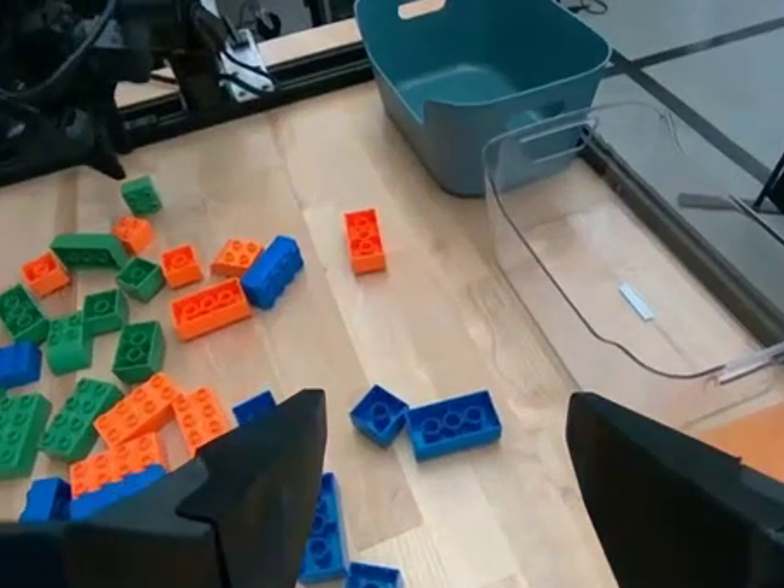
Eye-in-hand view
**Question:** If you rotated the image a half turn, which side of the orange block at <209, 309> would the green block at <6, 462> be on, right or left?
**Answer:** right

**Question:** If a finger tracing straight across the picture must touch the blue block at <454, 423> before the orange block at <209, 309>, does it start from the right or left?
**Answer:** right

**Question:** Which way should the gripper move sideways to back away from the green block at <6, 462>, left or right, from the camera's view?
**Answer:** right

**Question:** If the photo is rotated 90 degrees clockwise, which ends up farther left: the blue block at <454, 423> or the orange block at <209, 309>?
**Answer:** the blue block

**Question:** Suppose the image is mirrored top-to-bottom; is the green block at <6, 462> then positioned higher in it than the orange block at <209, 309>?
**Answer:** yes

